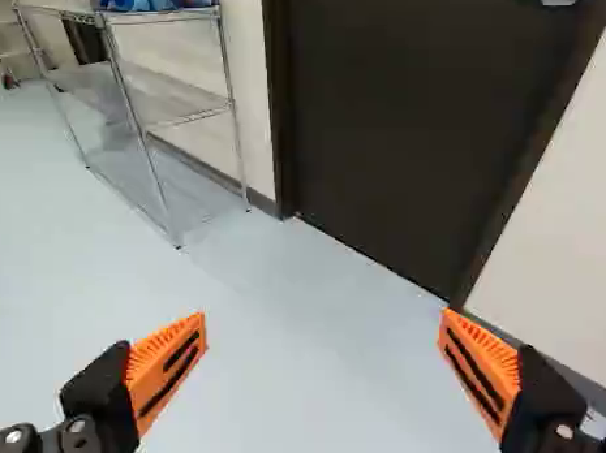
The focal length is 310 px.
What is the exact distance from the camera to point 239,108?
1274 mm

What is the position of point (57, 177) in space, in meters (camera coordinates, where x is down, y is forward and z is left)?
(-0.274, 1.850, 1.398)

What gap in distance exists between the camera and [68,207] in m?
1.60

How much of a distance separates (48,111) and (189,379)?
3.02m

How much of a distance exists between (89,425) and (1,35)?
4.89 m

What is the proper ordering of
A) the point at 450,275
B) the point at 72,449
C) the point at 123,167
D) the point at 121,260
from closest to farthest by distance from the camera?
the point at 72,449 → the point at 450,275 → the point at 121,260 → the point at 123,167

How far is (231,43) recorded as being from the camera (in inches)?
44.53

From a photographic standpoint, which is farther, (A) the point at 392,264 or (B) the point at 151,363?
(A) the point at 392,264

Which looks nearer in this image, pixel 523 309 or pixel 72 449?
pixel 72 449

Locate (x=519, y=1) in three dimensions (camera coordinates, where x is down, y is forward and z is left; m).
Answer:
(-0.451, 0.629, -0.435)

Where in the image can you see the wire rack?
[133, 103]

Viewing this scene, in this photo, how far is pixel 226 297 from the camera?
3.669 feet

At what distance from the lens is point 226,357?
0.93 meters

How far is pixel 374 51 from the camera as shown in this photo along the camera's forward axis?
877 mm

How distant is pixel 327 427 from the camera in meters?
0.77

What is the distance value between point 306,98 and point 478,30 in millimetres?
560

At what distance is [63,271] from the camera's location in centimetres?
123.8

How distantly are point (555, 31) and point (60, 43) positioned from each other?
4979 millimetres

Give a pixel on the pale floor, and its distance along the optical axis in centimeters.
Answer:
(304, 430), 76.7 centimeters
